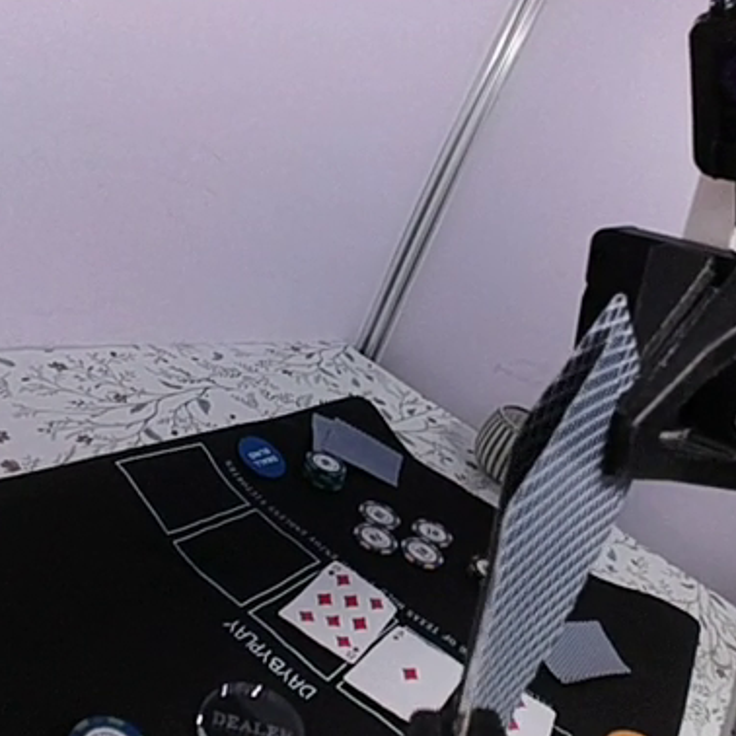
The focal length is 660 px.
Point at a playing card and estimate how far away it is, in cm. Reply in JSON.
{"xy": [343, 612], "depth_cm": 45.2}
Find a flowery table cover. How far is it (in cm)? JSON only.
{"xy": [0, 415], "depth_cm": 45.8}
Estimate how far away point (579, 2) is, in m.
0.851
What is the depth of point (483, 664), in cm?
10.0
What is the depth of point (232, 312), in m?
0.785
